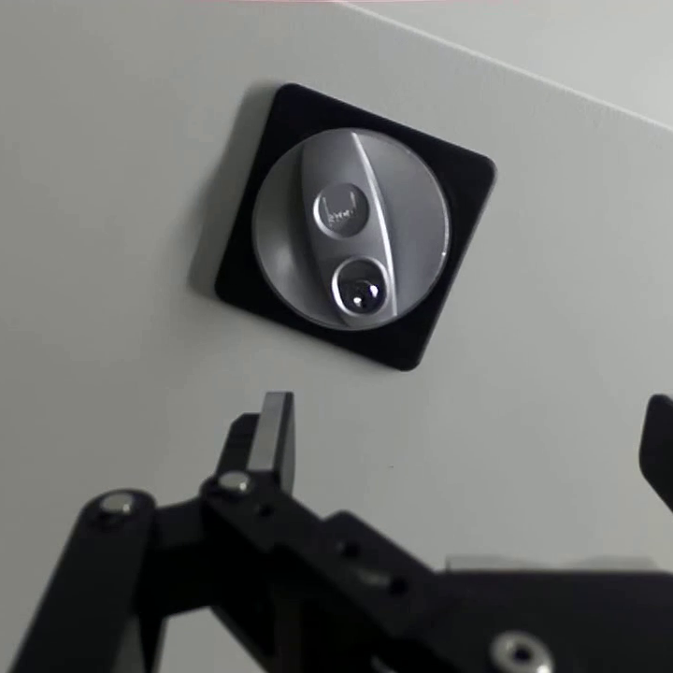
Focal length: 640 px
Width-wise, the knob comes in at 0.083 meters.
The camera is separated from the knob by 0.258 meters.
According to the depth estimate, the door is 0.283 meters from the camera.
